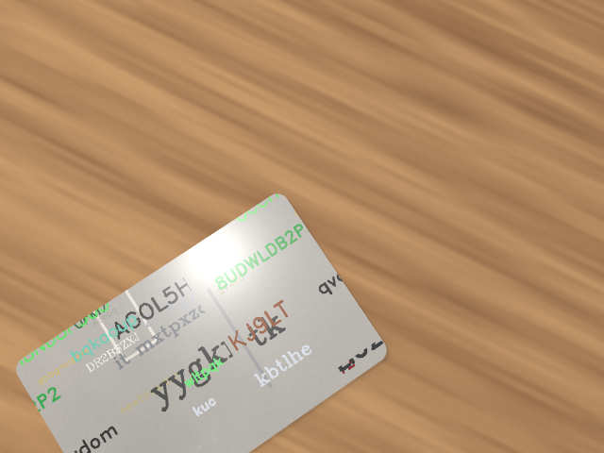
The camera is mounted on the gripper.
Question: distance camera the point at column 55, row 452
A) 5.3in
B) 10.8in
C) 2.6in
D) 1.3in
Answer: A) 5.3in

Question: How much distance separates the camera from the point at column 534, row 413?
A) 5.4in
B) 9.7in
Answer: A) 5.4in

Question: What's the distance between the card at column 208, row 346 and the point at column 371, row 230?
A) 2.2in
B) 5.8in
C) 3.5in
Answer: A) 2.2in

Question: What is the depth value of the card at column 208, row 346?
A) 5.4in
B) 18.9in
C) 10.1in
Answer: A) 5.4in

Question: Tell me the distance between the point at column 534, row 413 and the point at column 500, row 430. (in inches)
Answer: 0.4in.

